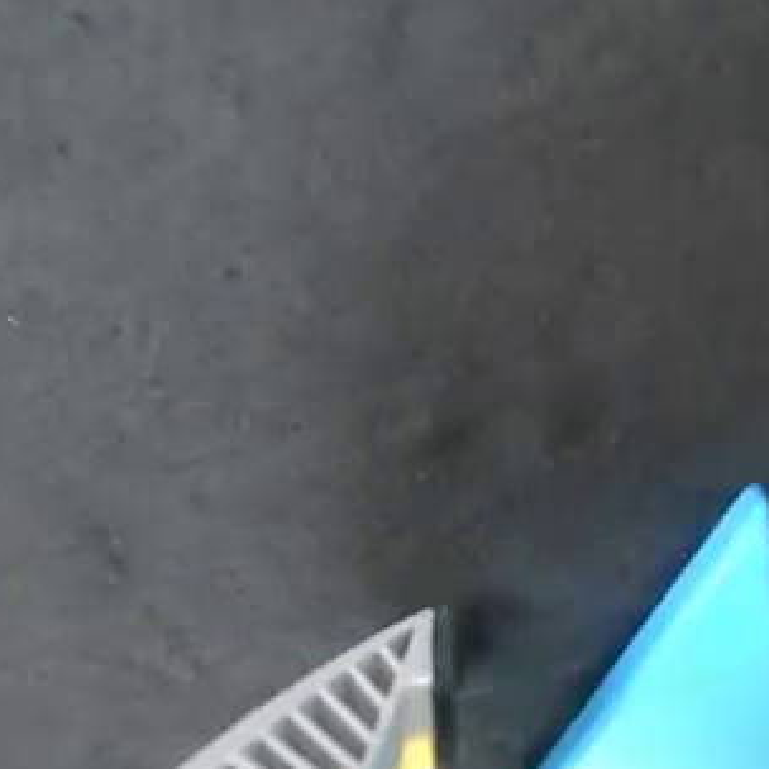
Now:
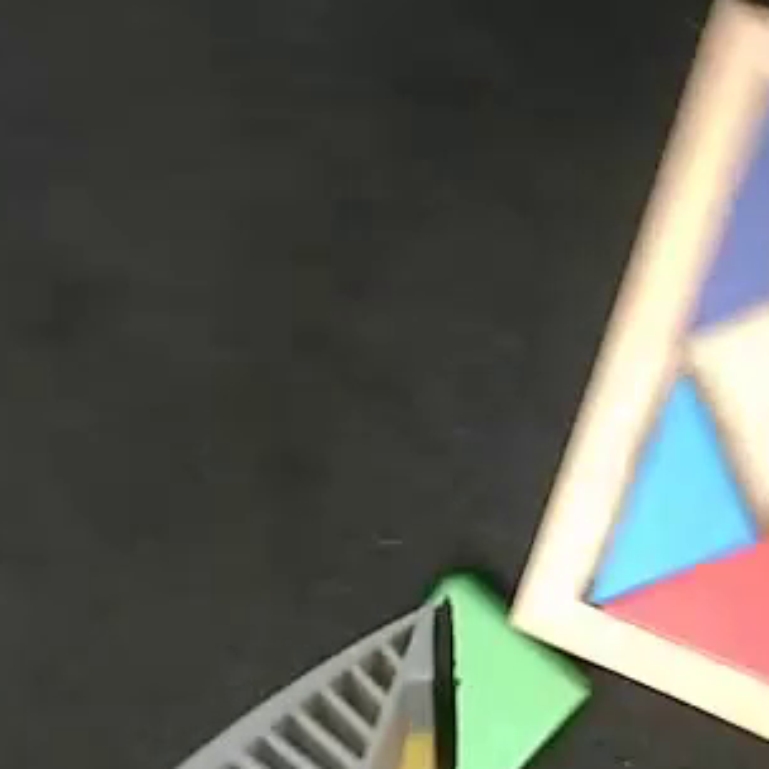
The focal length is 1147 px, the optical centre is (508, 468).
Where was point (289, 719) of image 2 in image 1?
on the gripper
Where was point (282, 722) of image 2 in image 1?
on the gripper
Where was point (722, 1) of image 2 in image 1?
out of view
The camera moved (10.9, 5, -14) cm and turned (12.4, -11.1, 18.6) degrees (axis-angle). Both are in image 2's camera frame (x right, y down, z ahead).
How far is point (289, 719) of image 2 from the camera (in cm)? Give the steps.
Match in image 1: it moves with the camera, so can't triangulate
Estimated depth ≈ 10.9 cm
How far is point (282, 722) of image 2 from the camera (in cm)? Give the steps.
Match in image 1: it moves with the camera, so can't triangulate
Estimated depth ≈ 10.9 cm
